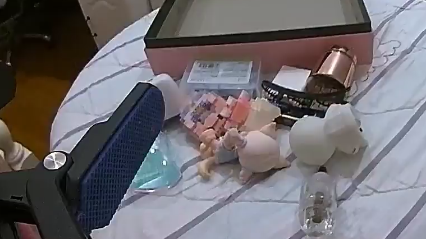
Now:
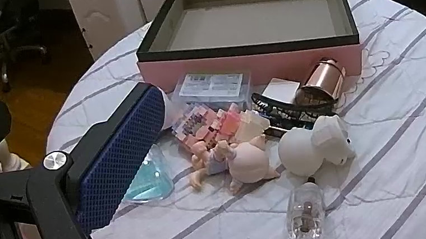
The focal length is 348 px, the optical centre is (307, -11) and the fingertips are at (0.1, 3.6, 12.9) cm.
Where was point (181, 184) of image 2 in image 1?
[189, 173]
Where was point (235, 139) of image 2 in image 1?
[245, 127]
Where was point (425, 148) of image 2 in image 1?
out of view
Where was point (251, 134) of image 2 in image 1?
[261, 122]
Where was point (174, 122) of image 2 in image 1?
[182, 109]
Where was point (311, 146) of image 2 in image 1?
[323, 134]
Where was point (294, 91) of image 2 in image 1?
[305, 79]
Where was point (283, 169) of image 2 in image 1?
[293, 158]
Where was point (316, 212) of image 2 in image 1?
[329, 202]
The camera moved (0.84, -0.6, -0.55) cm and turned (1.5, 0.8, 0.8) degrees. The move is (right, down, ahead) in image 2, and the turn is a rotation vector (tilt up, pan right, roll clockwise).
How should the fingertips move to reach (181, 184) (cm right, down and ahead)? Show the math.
Same point in image 1: (189, 173)
Lens distortion: too large to triangulate
Estimated depth: about 28.2 cm
Right of the camera: about -12.2 cm
Down from the camera: about 18.9 cm
Offset = (right, down, depth) - fingertips = (-12.2, 18.9, 28.2) - (0.1, 3.6, 12.9) = (-12.3, 15.3, 15.3) cm
Would the fingertips close on that exact spot? no
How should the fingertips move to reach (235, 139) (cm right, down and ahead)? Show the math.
Same point in image 1: (245, 127)
Lens distortion: too large to triangulate
Estimated depth: about 31.2 cm
Right of the camera: about -7.0 cm
Down from the camera: about 14.7 cm
Offset = (right, down, depth) - fingertips = (-7.0, 14.7, 31.2) - (0.1, 3.6, 12.9) = (-7.1, 11.1, 18.3) cm
Would the fingertips close on that exact spot? no
